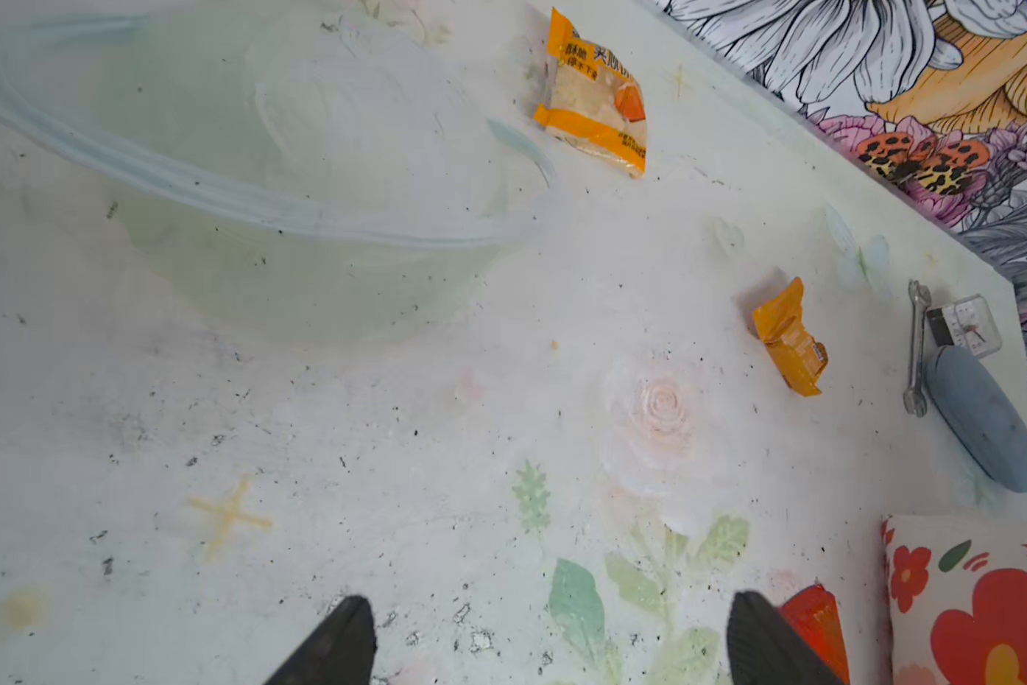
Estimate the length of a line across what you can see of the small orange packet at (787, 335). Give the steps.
Real size ≈ 7.8 cm
Opposite edges: (775, 296), (808, 396)
Size in pixels = sqrt((808 - 775)^2 + (396 - 296)^2) = 105 px
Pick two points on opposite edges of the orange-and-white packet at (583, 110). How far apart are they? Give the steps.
Real size ≈ 6.9 cm
Opposite edges: (561, 139), (620, 62)
Size in pixels = sqrt((620 - 561)^2 + (139 - 62)^2) = 97 px
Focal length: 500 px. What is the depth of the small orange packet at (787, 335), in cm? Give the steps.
Depth = focal length * real size / size in pixels = 500 * 7.8 / 105 = 37.1 cm
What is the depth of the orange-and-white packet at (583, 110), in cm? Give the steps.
Depth = focal length * real size / size in pixels = 500 * 6.9 / 97 = 35.6 cm
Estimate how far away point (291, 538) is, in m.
0.215
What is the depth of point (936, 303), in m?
0.547
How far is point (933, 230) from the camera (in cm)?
59.2
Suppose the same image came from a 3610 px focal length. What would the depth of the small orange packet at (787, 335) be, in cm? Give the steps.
Depth = focal length * real size / size in pixels = 3610 * 7.8 / 105 = 268.2 cm
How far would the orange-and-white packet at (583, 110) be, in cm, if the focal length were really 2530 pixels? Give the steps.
Depth = focal length * real size / size in pixels = 2530 * 6.9 / 97 = 180.0 cm
